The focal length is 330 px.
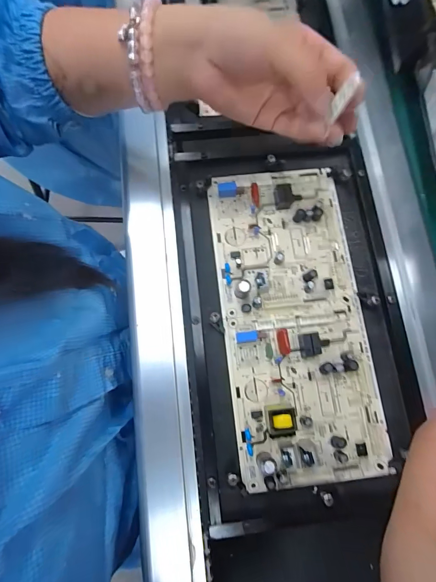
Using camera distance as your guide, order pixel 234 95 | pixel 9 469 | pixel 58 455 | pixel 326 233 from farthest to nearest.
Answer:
pixel 326 233 > pixel 234 95 > pixel 58 455 > pixel 9 469

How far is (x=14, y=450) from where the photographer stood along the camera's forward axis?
7.31 inches

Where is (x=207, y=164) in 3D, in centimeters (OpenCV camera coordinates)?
(-1.1, -12.8, 33.6)

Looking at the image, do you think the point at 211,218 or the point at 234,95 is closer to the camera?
the point at 234,95

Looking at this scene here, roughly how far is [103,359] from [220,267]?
0.434ft

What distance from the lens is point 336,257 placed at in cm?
32.4

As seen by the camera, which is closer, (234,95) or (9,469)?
(9,469)

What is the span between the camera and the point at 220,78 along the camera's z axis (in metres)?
0.230

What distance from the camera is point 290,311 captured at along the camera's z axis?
309 mm

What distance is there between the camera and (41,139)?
0.929ft

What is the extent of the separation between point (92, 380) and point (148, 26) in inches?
9.83

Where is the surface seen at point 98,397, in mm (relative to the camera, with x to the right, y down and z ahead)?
(-91, 81, 252)

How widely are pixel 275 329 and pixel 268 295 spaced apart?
1.29 inches

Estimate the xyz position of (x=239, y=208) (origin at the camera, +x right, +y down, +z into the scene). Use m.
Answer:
(0.021, -0.082, 0.333)

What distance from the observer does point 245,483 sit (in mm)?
274

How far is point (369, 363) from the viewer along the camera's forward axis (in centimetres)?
30.1

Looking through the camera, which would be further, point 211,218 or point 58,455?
point 211,218

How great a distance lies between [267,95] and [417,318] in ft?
0.778

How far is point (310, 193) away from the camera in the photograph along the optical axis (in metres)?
0.340

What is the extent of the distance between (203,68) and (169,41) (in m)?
0.028

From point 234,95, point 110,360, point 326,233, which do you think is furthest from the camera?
point 326,233

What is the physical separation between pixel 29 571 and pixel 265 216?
0.307 meters

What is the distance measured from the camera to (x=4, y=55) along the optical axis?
229 millimetres
